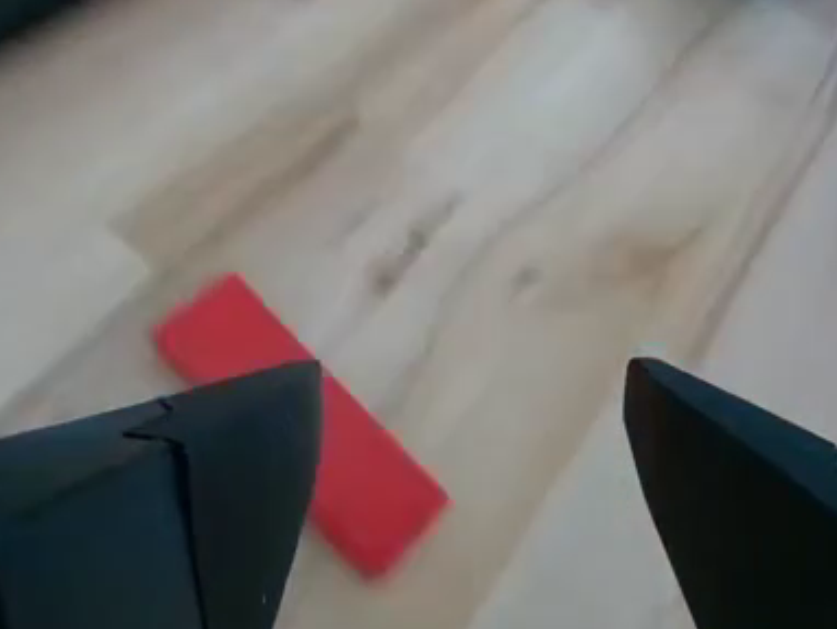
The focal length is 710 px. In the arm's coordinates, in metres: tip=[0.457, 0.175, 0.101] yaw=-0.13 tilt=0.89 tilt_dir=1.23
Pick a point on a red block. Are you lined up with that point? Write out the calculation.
Red block: at (220, 338)
Going straight down, the gripper lands at: (365, 507)
Error right in the picture ≈ -0.043 m
Error up in the picture ≈ 0.043 m
Picture right, in the arm's axes = (cos(yaw), sin(yaw)) = (cos(-0.13), sin(-0.13)) = (0.992, -0.130)
Picture up, in the arm's axes = (-sin(yaw), cos(yaw)) = (0.130, 0.992)
Move = error right × picture right + error up × picture up = -0.043 × (0.992, -0.130) + 0.043 × (0.130, 0.992) = (-0.037, 0.048) m
Goal = tip + move = (0.457, 0.175) + (-0.037, 0.048) = (0.420, 0.223) m
Distance to move = √((-0.037)² + 0.048²) = 0.061 m
Lined up (within 0.02 m)? 0.061 ≥ 0.02, so no
